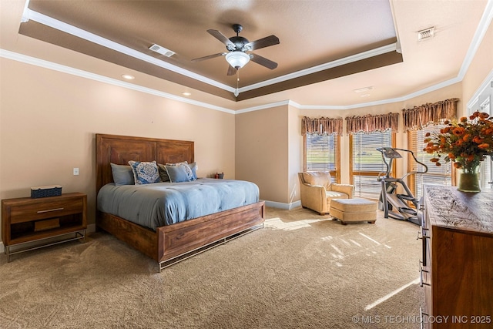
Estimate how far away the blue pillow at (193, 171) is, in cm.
467.2
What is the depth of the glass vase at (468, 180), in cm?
180.9
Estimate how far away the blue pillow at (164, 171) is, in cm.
409.8
